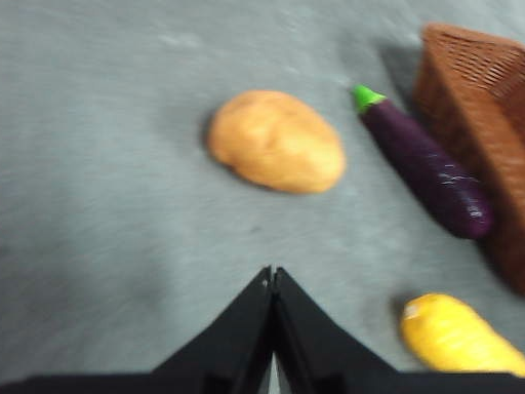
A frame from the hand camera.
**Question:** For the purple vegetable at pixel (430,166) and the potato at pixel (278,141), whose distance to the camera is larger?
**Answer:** The purple vegetable, I'd say.

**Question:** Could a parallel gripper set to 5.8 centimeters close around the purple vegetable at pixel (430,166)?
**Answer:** Yes.

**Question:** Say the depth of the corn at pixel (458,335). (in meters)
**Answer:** That's 0.296 meters.

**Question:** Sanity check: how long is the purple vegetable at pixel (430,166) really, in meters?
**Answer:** 0.169 meters.

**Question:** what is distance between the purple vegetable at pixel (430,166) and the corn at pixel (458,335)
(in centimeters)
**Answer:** I get 13.9 centimeters.

